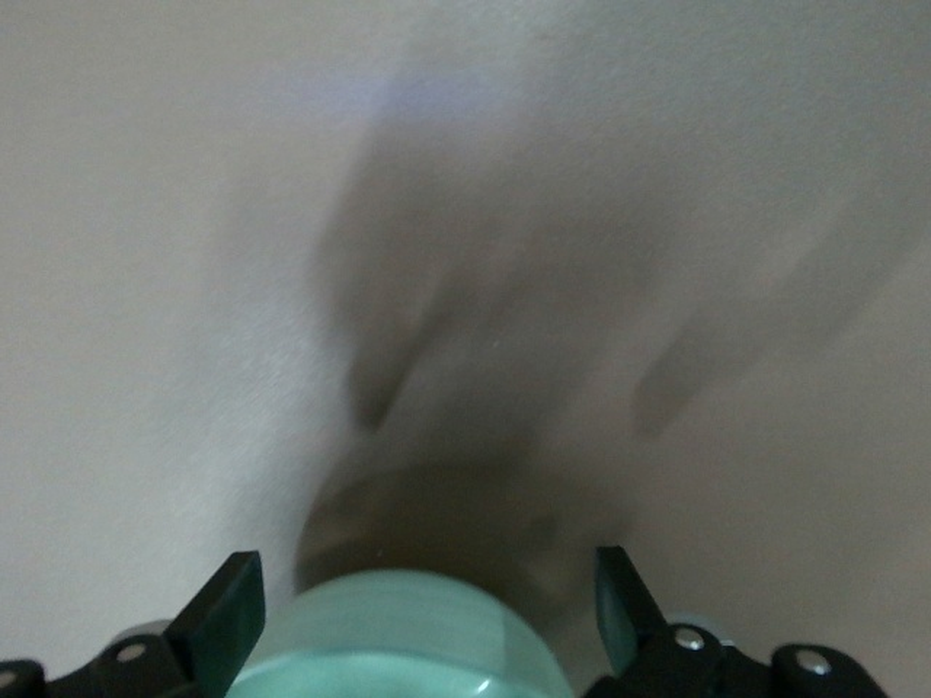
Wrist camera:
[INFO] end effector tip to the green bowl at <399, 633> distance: 23 millimetres
